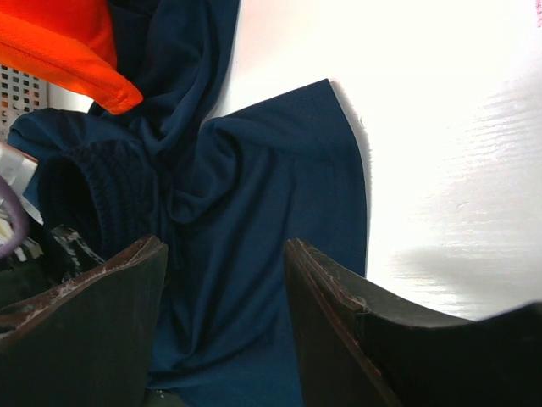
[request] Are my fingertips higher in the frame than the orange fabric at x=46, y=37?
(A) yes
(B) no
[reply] B
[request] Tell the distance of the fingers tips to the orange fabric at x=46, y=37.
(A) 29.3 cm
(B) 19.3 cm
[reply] B
